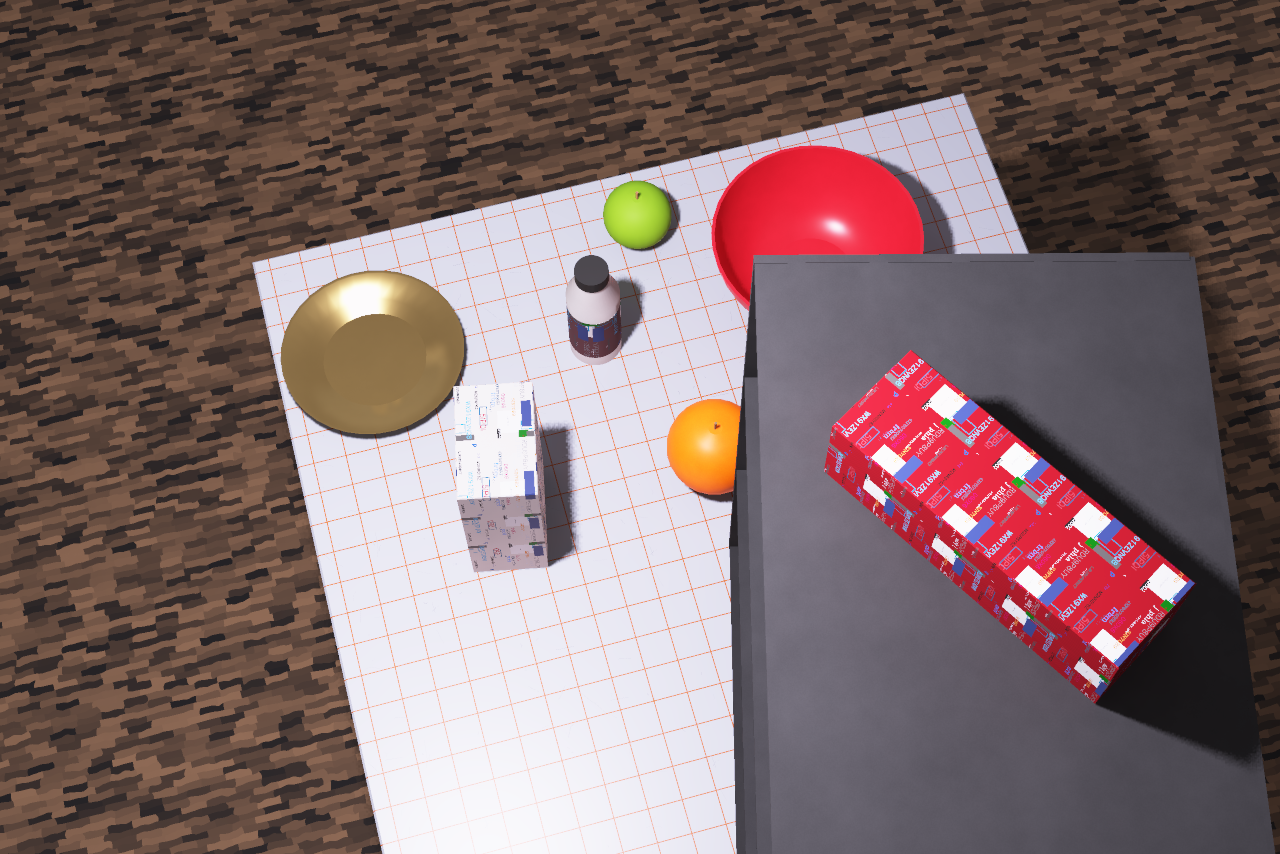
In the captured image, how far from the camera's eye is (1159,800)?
114.8cm

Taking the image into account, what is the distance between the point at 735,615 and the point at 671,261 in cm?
35.6

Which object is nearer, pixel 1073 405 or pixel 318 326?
pixel 1073 405

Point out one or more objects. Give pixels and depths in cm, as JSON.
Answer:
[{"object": "bottle", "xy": [593, 312], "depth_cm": 174.6}, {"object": "box", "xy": [1005, 525], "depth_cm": 114.8}]

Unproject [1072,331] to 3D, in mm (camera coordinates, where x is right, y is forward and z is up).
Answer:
(275, 1275, 61)

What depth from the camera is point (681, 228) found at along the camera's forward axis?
189.4 cm

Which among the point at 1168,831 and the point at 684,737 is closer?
the point at 1168,831

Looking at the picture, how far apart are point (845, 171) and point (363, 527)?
549mm

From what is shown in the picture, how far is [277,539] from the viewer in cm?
243.9

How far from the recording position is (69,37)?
9.028 ft

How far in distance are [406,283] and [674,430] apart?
301mm

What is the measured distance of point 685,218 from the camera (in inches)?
74.73

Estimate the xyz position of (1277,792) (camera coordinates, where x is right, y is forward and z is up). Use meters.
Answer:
(0.730, 2.298, -0.418)

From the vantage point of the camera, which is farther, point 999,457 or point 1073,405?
point 1073,405

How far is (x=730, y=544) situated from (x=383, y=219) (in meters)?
1.04

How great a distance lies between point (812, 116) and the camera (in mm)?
2688

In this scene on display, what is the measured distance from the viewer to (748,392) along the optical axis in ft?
4.74

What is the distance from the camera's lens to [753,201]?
1860mm
